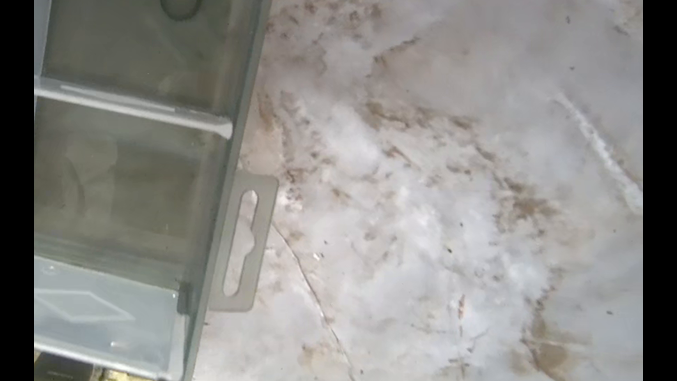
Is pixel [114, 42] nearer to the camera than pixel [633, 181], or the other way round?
Pixel [114, 42].
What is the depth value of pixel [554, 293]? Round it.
Around 0.23 metres.
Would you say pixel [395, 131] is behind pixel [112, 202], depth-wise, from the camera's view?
Yes.
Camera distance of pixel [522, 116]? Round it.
Around 0.21 metres.
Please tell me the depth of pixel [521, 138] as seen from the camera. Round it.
Around 0.21 metres.
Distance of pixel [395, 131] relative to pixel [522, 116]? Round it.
Around 0.05 metres.
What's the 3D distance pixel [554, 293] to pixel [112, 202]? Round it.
Around 0.18 metres.
